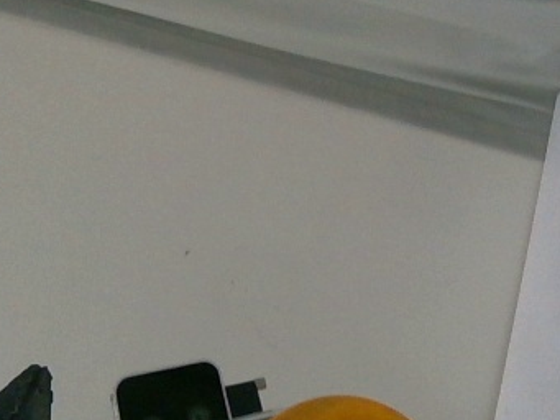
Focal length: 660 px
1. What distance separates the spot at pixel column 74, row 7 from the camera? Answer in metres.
Around 0.824 metres.
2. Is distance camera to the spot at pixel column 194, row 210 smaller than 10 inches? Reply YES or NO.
NO.
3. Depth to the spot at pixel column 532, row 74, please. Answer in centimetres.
Around 80.5 centimetres.
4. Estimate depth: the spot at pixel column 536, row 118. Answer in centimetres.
Around 86.3 centimetres.
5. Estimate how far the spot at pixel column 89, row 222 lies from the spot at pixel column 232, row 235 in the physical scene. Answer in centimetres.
Around 17.6 centimetres.
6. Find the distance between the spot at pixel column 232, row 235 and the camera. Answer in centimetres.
Around 80.4 centimetres.
